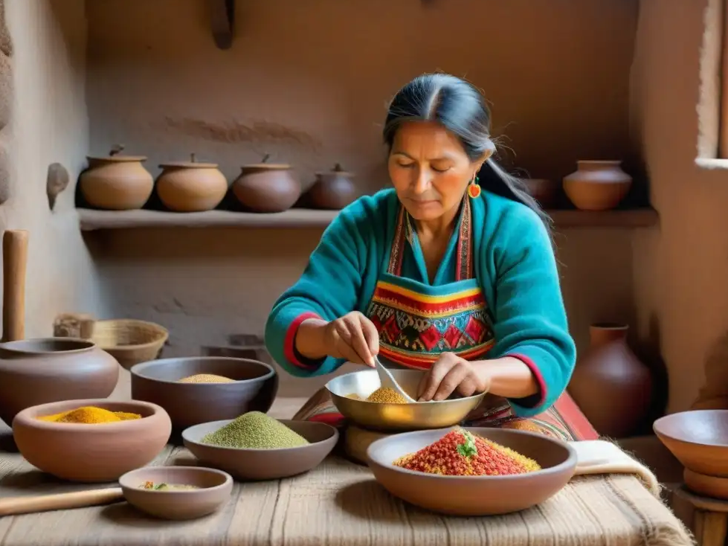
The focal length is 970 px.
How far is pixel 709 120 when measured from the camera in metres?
3.42

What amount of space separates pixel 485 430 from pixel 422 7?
2.85 metres

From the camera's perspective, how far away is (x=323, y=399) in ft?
7.13

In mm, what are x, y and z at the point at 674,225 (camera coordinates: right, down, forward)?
(1193, -181, 3709)

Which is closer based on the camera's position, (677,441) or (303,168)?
(677,441)

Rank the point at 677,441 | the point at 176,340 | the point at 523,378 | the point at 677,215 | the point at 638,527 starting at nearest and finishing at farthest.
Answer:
the point at 638,527, the point at 523,378, the point at 677,441, the point at 677,215, the point at 176,340

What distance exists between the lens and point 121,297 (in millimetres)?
4271

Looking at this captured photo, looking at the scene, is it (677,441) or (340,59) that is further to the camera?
(340,59)

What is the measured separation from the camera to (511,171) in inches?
165

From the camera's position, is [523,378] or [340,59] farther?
[340,59]

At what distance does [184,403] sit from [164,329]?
2.08 metres

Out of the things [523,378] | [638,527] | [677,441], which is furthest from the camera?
[677,441]

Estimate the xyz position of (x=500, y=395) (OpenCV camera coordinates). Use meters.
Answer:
(0.26, 0.23, 1.85)

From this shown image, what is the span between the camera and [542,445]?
160cm

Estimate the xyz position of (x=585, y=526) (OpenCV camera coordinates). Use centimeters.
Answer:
(32, 37, 140)

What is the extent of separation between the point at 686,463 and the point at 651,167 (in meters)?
1.73

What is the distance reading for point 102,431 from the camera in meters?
1.53

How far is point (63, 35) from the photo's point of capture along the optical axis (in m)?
3.78

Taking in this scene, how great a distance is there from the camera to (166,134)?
4239mm

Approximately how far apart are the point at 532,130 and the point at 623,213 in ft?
1.95

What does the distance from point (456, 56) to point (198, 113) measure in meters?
1.15

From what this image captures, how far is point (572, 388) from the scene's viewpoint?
384 centimetres

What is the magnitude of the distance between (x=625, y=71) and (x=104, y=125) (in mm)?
2281
